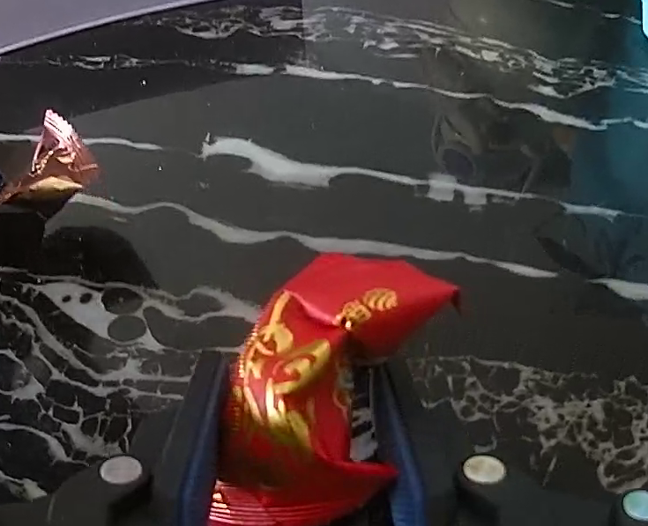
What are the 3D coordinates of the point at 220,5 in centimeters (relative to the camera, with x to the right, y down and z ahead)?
(-5.3, -13.2, 25.3)

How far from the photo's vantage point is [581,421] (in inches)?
5.48

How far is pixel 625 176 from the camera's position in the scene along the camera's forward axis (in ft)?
0.614

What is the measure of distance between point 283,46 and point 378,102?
57 millimetres

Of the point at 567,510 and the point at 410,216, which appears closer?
the point at 567,510

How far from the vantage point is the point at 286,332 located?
101 mm

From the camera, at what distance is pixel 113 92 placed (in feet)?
0.718

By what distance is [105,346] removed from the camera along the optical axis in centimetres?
15.5

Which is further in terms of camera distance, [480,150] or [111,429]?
[480,150]

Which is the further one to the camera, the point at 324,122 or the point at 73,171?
the point at 324,122

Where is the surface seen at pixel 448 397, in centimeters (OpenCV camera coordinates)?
(3.5, 3.8, 14.6)

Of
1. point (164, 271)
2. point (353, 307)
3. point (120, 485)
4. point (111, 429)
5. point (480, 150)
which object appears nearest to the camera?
point (120, 485)

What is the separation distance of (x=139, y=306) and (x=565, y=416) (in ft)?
0.434

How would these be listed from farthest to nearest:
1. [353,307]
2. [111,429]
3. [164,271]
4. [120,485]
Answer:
[164,271] → [111,429] → [353,307] → [120,485]

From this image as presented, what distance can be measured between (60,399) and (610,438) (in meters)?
0.162

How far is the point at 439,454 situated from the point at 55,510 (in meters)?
0.058

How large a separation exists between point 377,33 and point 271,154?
0.090 metres

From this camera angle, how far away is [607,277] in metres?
0.164

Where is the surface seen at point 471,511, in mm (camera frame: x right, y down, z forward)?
(22, 37, 72)

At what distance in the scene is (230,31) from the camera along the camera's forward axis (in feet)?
0.788

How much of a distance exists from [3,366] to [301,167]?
0.124 metres

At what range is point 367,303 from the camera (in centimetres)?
9.8

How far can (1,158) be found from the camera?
20.0cm
